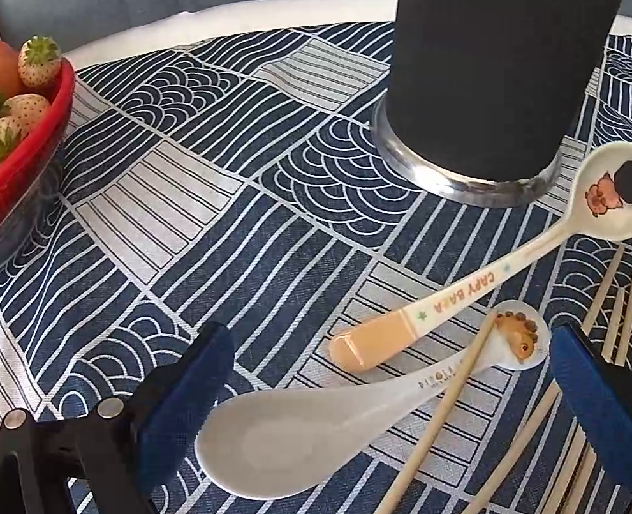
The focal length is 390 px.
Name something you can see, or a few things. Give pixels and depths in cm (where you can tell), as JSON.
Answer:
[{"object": "table", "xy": [187, 209], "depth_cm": 19.2}, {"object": "metal base ring", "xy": [463, 185]}, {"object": "orange-tipped handle", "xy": [525, 257], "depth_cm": 14.4}, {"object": "plain white ceramic soup spoon", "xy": [289, 445], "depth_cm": 11.7}, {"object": "pale wooden chopsticks", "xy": [576, 438]}]

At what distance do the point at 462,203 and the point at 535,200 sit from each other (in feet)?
0.14

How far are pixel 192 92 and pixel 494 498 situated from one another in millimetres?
287

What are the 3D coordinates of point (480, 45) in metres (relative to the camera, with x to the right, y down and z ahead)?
(0.061, -0.081, 0.125)

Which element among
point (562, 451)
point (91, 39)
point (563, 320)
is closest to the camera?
point (562, 451)

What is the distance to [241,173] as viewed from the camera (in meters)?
0.20

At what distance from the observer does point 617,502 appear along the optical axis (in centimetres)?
9.8

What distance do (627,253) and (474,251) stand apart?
91 mm

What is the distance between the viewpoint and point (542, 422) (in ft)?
0.41

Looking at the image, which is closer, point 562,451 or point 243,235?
point 562,451

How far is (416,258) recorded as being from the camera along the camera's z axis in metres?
0.17

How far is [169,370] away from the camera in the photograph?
89 mm

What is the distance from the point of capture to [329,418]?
0.12 metres

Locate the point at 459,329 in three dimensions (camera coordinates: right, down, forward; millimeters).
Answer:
(57, 30, 149)

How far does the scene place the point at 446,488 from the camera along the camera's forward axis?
116 millimetres

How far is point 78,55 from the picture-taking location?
330 millimetres

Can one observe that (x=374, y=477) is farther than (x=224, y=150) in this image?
No

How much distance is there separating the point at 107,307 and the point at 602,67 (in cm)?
43.1
